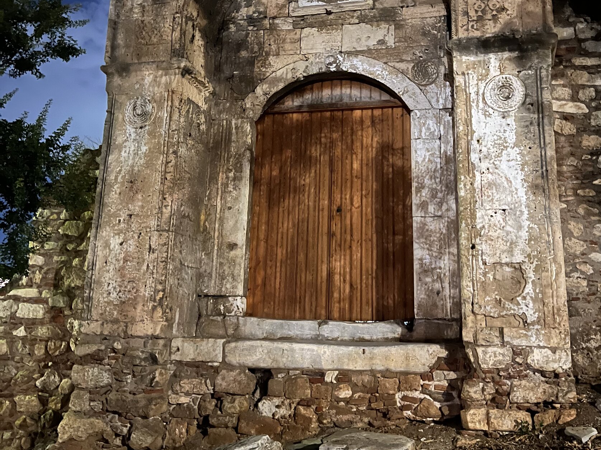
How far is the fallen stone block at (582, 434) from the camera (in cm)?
372.5
